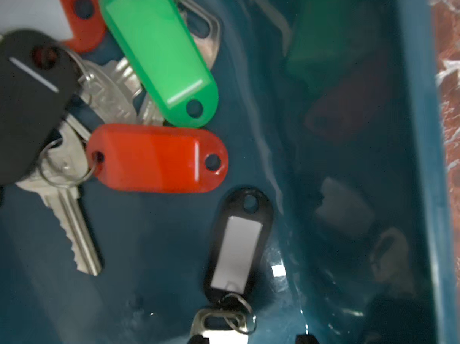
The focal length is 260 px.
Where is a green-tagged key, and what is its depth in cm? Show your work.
Pixel: (140, 14)
Endpoints: (131, 62), (189, 32)
Apparent size = sqrt((189 - 131)**2 + (62 - 32)**2) = 65 px
True size ~ 2.1 cm
Distance = focal length * true size / apparent size = 260 * 2.1 / 65 = 8.4 cm
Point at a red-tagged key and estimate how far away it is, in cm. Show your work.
Pixel: (163, 159)
Endpoints: (87, 155), (228, 164)
Apparent size = sqrt((228 - 87)**2 + (164 - 155)**2) = 141 px
True size ~ 4.9 cm
Distance = focal length * true size / apparent size = 260 * 4.9 / 141 = 9.0 cm
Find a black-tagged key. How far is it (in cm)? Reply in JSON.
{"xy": [11, 115], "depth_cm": 8.1}
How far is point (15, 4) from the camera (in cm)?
7.7
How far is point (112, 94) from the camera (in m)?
0.09
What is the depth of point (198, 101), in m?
0.09
